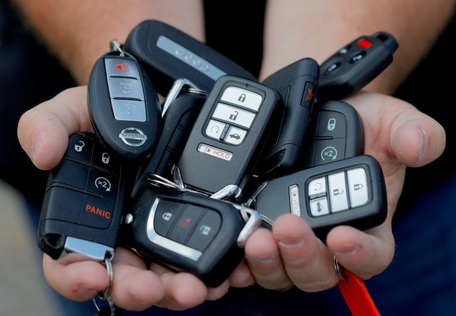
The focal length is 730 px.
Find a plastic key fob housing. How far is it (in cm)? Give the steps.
Location: (177, 57)
Edge pixels: (127, 39), (254, 79)
Apparent size = sqrt((254 - 127)^2 + (79 - 39)^2) = 133 px
Real size: about 10.1 cm
Depth = focal length * real size / apparent size = 730 * 10.1 / 133 = 55.4 cm
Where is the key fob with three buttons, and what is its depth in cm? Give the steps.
Location: (189, 232)
Edge pixels: (131, 219), (242, 245)
Apparent size = sqrt((242 - 131)^2 + (245 - 219)^2) = 114 px
Real size: about 6.7 cm
Depth = focal length * real size / apparent size = 730 * 6.7 / 114 = 42.9 cm
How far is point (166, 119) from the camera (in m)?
0.487
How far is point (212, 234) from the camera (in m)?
0.417
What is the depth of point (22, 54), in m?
0.736
